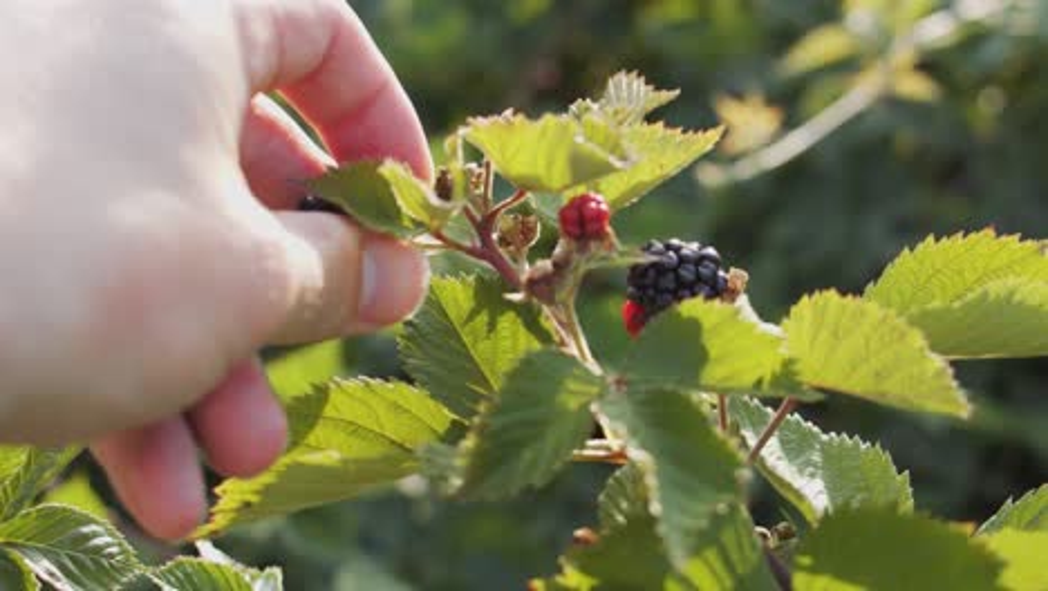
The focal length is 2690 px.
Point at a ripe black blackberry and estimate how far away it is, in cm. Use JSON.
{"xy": [675, 276], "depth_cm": 58.2}
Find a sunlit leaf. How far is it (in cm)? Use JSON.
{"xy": [337, 451], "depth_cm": 58.1}
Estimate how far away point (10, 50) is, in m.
0.529
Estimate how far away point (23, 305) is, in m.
0.489
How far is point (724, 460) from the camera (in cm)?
52.1
